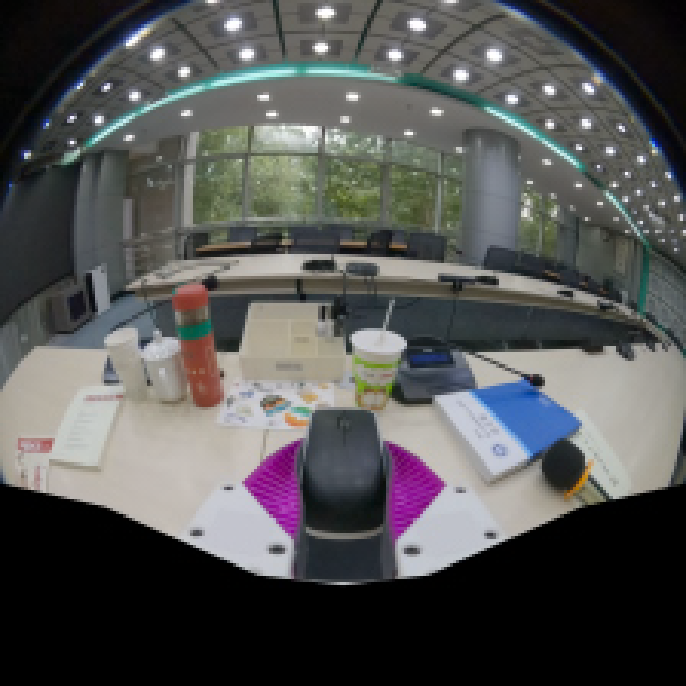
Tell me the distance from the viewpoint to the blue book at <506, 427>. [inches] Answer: ~15 inches
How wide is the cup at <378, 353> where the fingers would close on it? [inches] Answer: ~3 inches
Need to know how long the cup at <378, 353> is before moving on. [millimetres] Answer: ~136 millimetres
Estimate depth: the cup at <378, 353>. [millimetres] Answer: ~410 millimetres
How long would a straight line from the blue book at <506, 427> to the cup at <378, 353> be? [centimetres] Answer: ~27 centimetres
